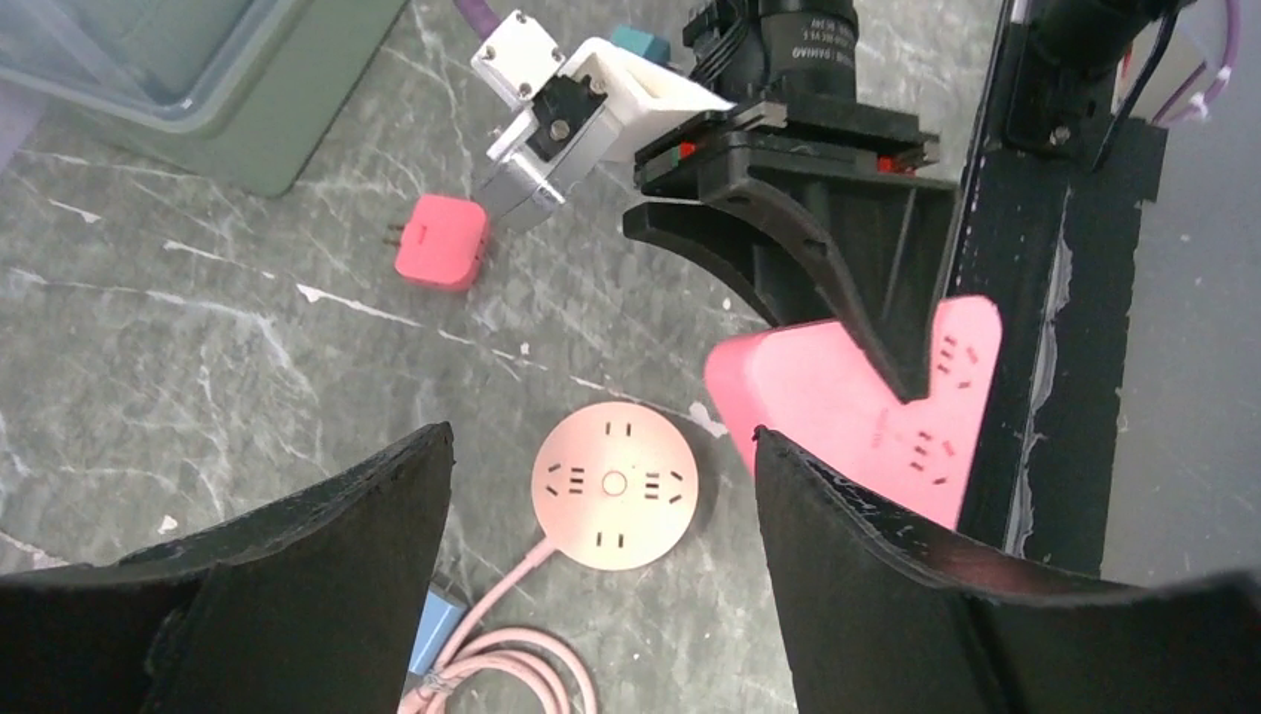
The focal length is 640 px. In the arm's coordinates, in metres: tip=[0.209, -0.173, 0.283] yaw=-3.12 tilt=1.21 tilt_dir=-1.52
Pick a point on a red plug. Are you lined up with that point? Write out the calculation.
Red plug: at (448, 226)
Going straight down, the gripper lands at: (642, 520)
Error right in the image ≈ -0.140 m
Error up in the image ≈ 0.201 m
Image right, in the arm's axes = (cos(yaw), sin(yaw)) = (cos(-3.12), sin(-3.12)) = (-1.000, -0.022)
Image up, in the arm's axes = (-sin(yaw), cos(yaw)) = (0.022, -1.000)
Move = error right × image right + error up × image up = -0.140 × (-1.000, -0.022) + 0.201 × (0.022, -1.000) = (0.144, -0.198) m
Goal = tip + move = (0.209, -0.173) + (0.144, -0.198) = (0.353, -0.371) m
Distance to move = √(0.144² + (-0.198)²) = 0.245 m
Lined up (within 0.02 m)? 0.245 ≥ 0.02, so no
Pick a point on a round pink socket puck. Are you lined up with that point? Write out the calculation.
Round pink socket puck: at (614, 487)
Going straight down, the gripper lands at: (642, 520)
Error right in the image ≈ -0.017 m
Error up in the image ≈ 0.019 m
Image right, in the arm's axes = (cos(yaw), sin(yaw)) = (cos(-3.12), sin(-3.12)) = (-1.000, -0.022)
Image up, in the arm's axes = (-sin(yaw), cos(yaw)) = (0.022, -1.000)
Move = error right × image right + error up × image up = -0.017 × (-1.000, -0.022) + 0.019 × (0.022, -1.000) = (0.017, -0.019) m
Goal = tip + move = (0.209, -0.173) + (0.017, -0.019) = (0.226, -0.192) m
Distance to move = √(0.017² + (-0.019)²) = 0.025 m
Lined up (within 0.02 m)? 0.025 ≥ 0.02, so no
